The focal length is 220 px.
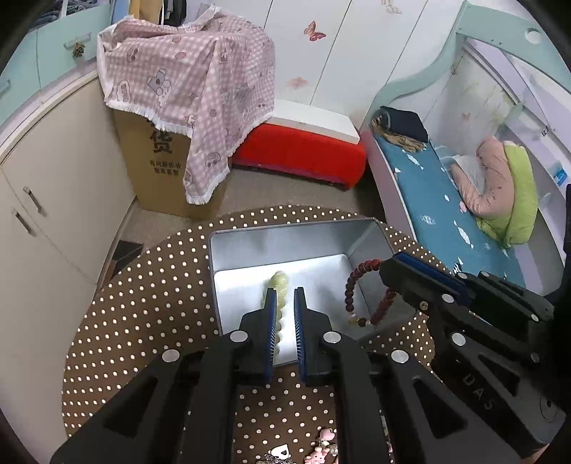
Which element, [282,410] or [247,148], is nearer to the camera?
[282,410]

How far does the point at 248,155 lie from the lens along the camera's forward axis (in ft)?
3.86

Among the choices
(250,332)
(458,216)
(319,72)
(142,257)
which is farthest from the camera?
(319,72)

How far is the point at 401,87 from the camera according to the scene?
100.2 cm

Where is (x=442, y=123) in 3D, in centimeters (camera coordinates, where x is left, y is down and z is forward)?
(-114.2, -84.8, 114.6)

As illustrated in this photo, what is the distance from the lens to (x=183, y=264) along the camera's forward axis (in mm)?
195

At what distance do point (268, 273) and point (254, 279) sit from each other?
14 mm

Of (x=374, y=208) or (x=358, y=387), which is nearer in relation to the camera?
(x=358, y=387)

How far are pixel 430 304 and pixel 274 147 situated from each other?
3.857ft

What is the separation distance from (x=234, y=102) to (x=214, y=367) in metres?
0.81

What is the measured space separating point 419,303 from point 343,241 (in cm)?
11.4

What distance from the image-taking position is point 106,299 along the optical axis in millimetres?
153

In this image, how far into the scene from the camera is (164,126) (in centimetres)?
52.2

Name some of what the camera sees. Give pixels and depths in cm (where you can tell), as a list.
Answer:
- open metal box [364,239]: 20.1 cm
- pale green bracelet [278,286]

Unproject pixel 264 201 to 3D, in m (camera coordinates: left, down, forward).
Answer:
(0.118, -0.211, 1.212)

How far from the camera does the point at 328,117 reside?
116.4cm

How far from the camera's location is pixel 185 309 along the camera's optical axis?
17.2cm

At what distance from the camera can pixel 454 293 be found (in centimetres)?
9.1
